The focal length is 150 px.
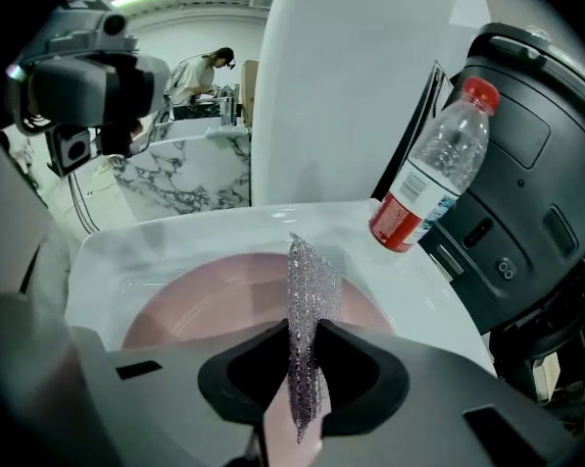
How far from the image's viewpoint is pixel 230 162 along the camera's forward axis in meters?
0.46

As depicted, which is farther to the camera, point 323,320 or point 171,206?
point 171,206

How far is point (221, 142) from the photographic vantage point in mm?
405

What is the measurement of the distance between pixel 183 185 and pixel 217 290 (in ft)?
1.56

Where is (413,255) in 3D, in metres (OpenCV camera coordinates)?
(0.180, 0.031, 0.189)

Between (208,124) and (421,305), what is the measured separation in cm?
87.7

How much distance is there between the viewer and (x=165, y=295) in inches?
4.33

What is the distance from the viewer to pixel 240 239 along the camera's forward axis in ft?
0.60

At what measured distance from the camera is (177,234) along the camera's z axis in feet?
0.54

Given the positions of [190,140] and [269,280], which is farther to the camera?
[190,140]

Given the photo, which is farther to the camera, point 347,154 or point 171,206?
point 171,206

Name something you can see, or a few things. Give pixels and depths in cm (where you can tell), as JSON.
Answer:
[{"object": "clear bottle", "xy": [430, 165]}, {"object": "scrubber", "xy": [312, 290], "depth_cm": 10.0}, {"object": "pink plate", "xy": [209, 298], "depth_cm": 13.1}, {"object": "white sink", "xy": [109, 257]}]

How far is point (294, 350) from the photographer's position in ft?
0.28

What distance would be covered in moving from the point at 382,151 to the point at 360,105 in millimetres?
104

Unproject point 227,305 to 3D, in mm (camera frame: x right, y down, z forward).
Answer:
(-64, 69, 135)

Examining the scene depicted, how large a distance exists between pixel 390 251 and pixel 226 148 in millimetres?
497

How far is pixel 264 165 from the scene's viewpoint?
0.745ft

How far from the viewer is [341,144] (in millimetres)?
219
